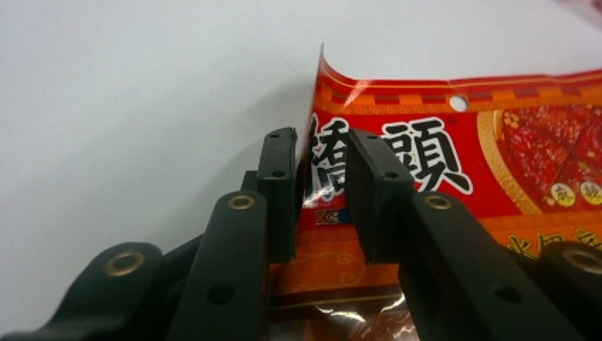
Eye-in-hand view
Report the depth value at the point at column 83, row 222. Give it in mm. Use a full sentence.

In this image, the depth of the point at column 83, row 222 is roughly 98 millimeters.

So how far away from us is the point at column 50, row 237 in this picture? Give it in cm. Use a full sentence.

In camera coordinates, the point at column 50, row 237 has a depth of 9.6 centimeters.

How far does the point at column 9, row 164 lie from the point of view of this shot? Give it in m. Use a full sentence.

From where the picture was taken, the point at column 9, row 164 is about 0.102 meters away.

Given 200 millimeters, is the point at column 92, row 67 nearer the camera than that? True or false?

True.

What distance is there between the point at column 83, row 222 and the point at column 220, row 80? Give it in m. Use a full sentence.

The Euclidean distance from the point at column 83, row 222 to the point at column 220, row 80 measures 0.069 meters.

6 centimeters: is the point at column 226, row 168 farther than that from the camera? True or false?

True.

